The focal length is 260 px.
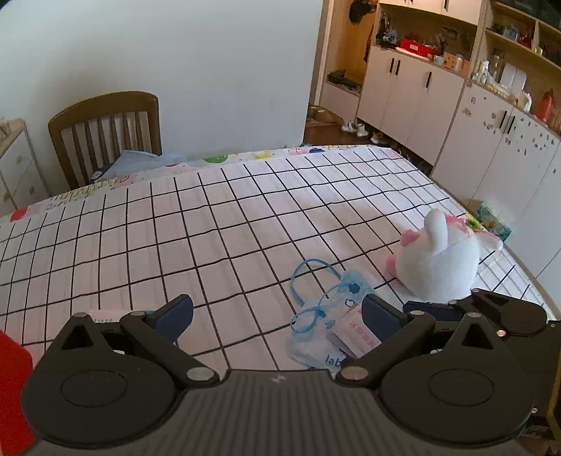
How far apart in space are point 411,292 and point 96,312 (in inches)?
12.54

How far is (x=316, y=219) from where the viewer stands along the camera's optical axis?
34.0 cm

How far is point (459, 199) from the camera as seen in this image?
5.457 feet

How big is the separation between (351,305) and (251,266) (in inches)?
4.36

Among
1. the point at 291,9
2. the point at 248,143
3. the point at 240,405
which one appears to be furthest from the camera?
the point at 248,143

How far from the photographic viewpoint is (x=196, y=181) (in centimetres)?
37.3

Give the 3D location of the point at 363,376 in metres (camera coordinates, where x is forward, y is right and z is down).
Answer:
(0.056, 0.021, 0.035)

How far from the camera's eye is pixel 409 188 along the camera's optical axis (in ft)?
1.410

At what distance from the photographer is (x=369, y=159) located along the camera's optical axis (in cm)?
48.2

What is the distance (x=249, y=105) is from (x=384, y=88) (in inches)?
61.55

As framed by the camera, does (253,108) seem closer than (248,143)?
Yes

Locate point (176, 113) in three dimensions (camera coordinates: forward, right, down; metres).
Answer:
(0.919, -0.404, -0.479)

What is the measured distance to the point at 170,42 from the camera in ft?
2.318

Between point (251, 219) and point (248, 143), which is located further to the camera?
point (248, 143)

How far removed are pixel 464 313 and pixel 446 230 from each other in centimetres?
8.1

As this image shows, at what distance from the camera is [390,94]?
1.907 metres

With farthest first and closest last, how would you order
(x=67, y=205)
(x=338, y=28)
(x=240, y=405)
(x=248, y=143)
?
1. (x=338, y=28)
2. (x=248, y=143)
3. (x=67, y=205)
4. (x=240, y=405)

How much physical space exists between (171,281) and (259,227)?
12.4 centimetres

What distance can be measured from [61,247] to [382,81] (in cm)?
246.6

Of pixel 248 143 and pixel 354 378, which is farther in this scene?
pixel 248 143

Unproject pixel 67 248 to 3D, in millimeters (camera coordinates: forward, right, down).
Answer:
(257, -270, 19)

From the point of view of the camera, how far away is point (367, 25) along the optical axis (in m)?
1.953

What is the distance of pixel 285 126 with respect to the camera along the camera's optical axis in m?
1.213
